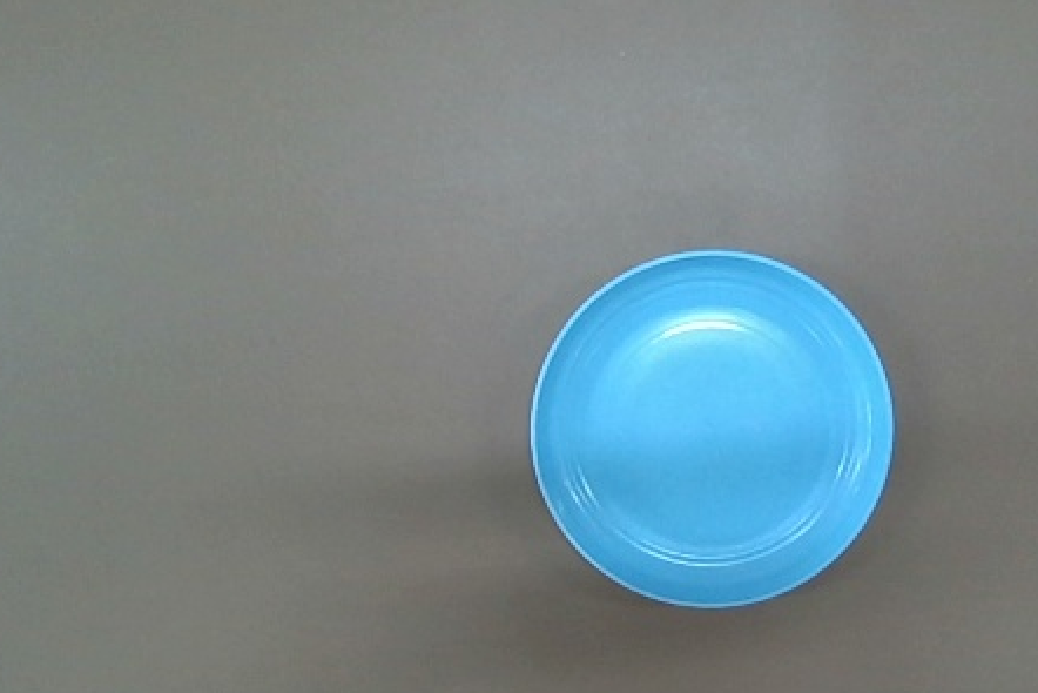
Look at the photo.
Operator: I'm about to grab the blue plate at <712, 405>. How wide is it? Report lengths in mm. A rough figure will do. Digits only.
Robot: 197
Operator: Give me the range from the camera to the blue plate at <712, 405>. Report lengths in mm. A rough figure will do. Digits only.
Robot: 512
